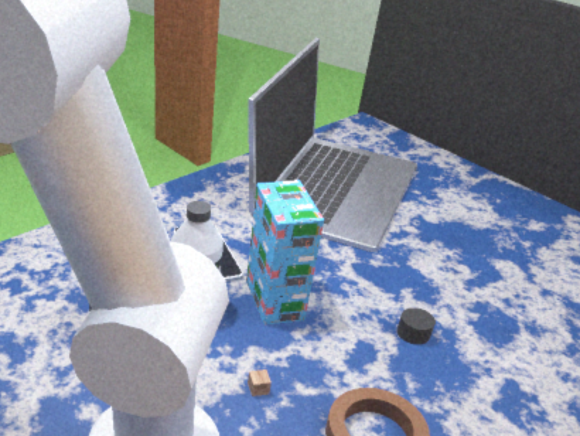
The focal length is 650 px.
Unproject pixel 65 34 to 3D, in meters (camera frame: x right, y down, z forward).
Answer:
(-0.135, -0.110, 0.390)

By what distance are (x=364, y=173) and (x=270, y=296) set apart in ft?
1.50

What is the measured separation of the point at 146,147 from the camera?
8.996 ft

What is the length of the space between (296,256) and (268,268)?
0.134 ft

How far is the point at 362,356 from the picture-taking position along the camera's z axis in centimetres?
84.4

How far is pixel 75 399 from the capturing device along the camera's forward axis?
2.345ft

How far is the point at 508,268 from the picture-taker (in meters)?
1.05

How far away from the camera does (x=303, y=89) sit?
1205mm

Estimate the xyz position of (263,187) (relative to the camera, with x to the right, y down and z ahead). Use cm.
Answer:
(-3.5, -3.8, 84.7)

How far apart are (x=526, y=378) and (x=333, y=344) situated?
24.1 centimetres

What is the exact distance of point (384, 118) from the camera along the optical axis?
145.5 cm

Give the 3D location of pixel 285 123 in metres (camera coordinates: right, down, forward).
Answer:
(-0.011, -0.158, 1.144)

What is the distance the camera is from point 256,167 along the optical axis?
1.05m

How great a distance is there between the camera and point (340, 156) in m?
1.28

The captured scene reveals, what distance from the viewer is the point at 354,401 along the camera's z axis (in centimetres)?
74.5
